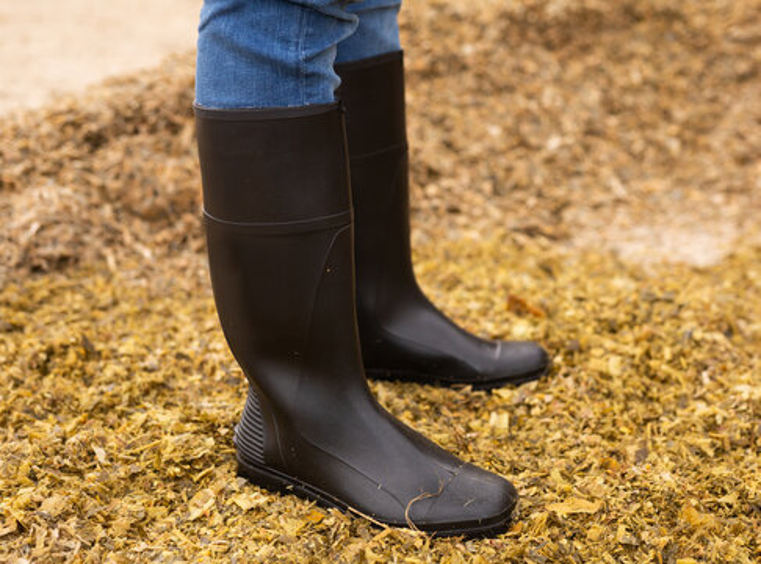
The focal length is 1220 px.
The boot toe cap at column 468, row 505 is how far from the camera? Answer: 117 cm
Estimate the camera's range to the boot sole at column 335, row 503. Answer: 121 cm
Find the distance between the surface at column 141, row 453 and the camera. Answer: 129 cm
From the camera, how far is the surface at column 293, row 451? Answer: 121 cm
